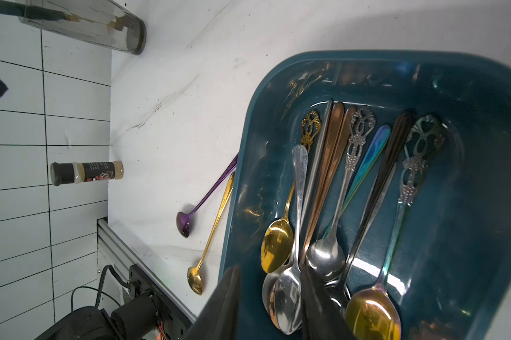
- Relative to the gripper, is the plain silver spoon located at (299, 188) on the left?
- No
- Should you shift left or right to be lined up with the grey cup located at (84, 20)?
- Left
- How far away from the viewer does the grey cup located at (84, 20) sit in inches? No need to be exact. Write numbers in words.
- Eleven inches
- How far forward until the jaws are level with the plain silver spoon located at (299, 188) in inches? No need to be exact. Write numbers in words.
- Four inches
